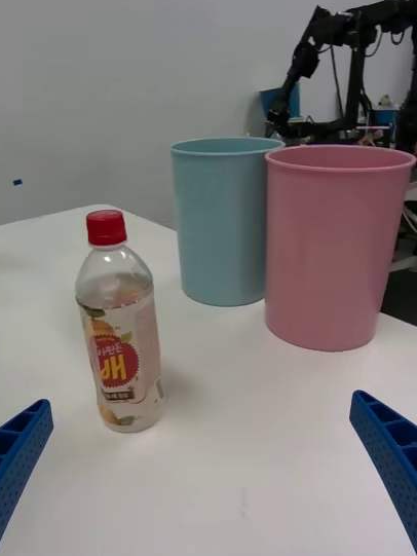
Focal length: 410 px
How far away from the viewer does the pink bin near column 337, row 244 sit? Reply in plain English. Looks like 43.6cm.
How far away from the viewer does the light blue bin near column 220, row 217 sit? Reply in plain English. Looks like 54.4cm.
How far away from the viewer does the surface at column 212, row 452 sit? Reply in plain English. Looks like 36.3cm.
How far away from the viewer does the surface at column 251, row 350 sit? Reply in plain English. Looks like 50.3cm.
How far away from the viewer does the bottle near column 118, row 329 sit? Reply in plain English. Looks like 33.7cm.
